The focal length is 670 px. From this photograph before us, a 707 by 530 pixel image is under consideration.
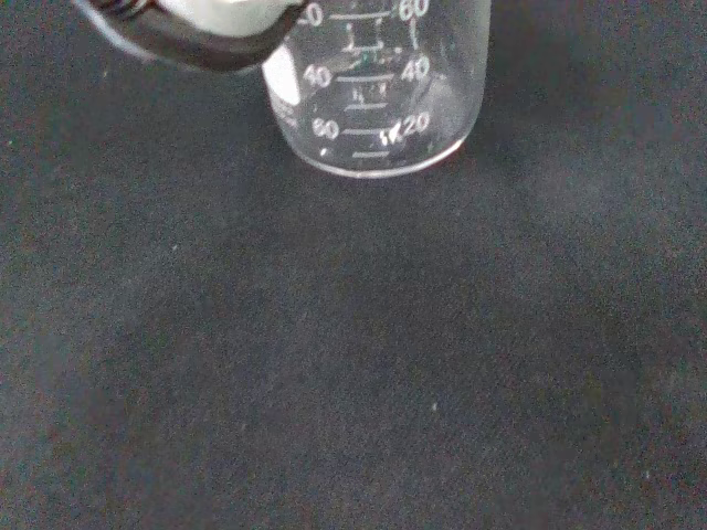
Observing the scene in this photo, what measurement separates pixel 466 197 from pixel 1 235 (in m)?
0.10

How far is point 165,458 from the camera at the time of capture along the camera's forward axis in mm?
110

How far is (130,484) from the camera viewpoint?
0.11 meters

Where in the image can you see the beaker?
(381, 95)

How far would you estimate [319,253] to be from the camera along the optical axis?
5.40 inches

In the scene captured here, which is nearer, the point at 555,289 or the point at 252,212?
the point at 555,289

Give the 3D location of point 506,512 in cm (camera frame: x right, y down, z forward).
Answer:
(2.2, 3.6, 9.9)

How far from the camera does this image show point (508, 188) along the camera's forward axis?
14.5 centimetres

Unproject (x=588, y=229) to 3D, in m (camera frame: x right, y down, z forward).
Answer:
(0.046, -0.007, 0.135)

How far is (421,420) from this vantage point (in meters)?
0.11

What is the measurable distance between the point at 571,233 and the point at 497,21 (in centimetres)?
8.5

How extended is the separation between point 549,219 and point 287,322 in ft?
0.19

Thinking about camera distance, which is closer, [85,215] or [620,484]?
[620,484]

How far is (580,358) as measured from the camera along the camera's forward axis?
115 mm

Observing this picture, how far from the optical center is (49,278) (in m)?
0.14

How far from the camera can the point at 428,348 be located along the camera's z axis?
119mm

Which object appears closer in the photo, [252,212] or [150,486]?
[150,486]
